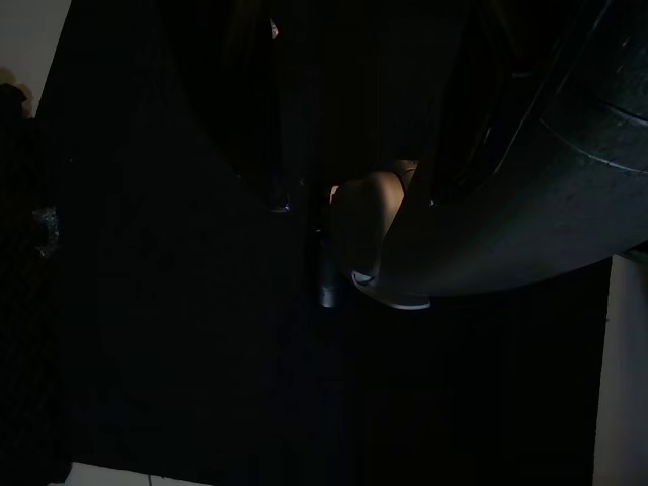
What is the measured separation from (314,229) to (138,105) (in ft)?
1.06

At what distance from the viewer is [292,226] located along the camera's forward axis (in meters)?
0.61

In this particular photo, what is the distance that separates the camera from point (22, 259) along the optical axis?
0.55 m

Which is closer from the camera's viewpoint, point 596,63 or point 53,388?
point 596,63

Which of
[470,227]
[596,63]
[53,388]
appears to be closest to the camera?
[596,63]

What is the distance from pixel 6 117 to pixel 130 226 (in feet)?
0.75

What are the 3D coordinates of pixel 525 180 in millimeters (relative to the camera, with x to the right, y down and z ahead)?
(64, -22, 127)

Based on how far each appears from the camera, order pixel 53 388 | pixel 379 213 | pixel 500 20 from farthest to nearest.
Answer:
pixel 53 388 → pixel 379 213 → pixel 500 20

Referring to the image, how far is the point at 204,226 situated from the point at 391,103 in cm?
34.7

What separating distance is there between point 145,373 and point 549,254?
1.856ft

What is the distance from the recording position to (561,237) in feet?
0.46

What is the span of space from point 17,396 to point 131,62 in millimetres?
500

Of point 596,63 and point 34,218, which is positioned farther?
point 34,218

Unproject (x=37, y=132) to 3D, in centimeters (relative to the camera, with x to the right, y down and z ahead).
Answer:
(-42.1, -17.1, 57.5)

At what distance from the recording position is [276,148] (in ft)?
0.29

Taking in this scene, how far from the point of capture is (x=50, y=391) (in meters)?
0.53

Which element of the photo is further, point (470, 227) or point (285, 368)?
point (285, 368)

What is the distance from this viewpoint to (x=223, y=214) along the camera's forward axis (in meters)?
0.60

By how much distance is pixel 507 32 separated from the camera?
0.208 feet

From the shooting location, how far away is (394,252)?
0.740 ft

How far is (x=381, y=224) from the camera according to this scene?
265 mm

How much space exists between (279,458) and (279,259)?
0.952 feet

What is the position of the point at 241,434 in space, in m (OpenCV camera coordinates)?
(-0.122, 0.269, 0.572)
